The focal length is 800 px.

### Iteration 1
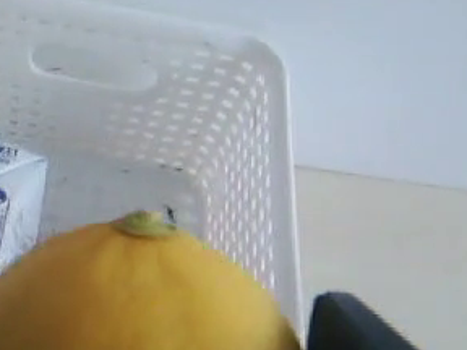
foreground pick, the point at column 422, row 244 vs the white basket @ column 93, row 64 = the white basket @ column 93, row 64

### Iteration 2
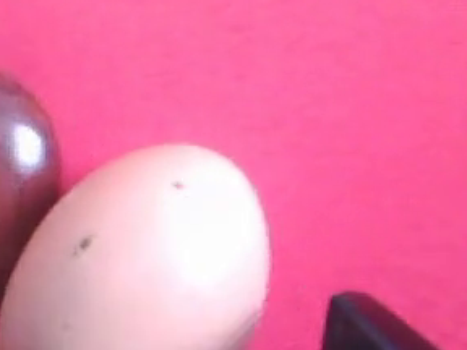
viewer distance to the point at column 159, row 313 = 11.9cm

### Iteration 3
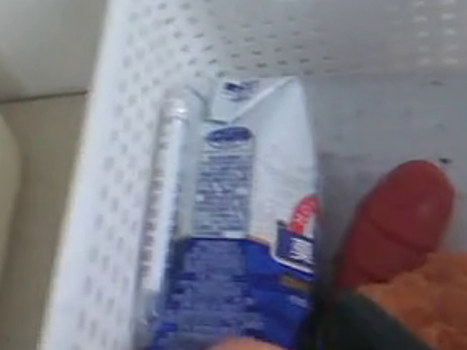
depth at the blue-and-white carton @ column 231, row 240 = 25.2cm
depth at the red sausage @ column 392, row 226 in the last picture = 26.6cm

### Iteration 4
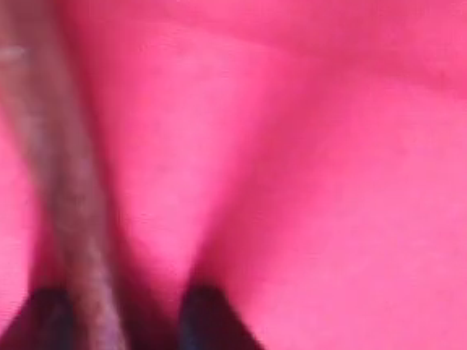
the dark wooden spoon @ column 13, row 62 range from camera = 9.3cm
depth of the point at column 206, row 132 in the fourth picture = 10.1cm
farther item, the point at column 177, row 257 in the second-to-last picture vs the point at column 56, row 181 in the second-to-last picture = the point at column 56, row 181 in the second-to-last picture

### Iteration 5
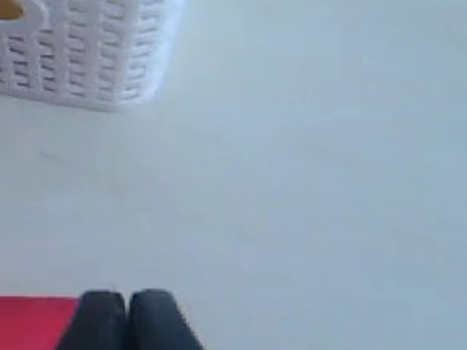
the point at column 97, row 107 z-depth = 25.6cm
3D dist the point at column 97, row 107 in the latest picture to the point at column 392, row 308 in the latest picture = 10.9cm
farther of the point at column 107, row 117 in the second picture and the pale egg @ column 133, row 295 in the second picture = the point at column 107, row 117 in the second picture
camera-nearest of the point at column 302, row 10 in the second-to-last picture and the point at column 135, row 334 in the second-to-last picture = the point at column 302, row 10 in the second-to-last picture
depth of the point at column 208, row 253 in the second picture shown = 12.4cm
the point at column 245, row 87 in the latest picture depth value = 27.0cm
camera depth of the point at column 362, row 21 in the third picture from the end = 30.2cm
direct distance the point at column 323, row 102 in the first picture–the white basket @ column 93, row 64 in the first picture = 10.9cm
